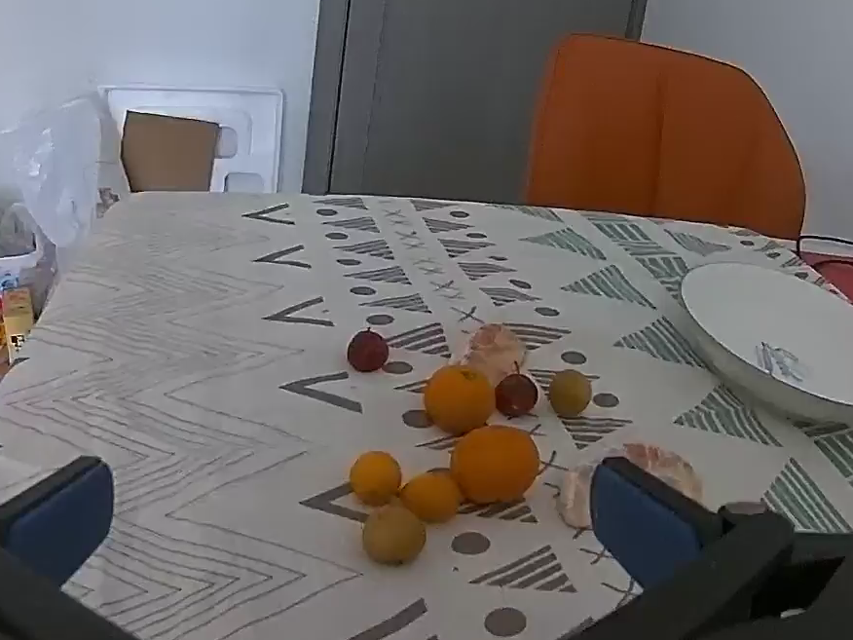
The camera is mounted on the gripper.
To approach the white bowl at <781, 337>, should a gripper at the image's centre head left or right in the picture? Right.
Of the left or right border of the picture, which does the white bowl at <781, 337> sit away from? Left.
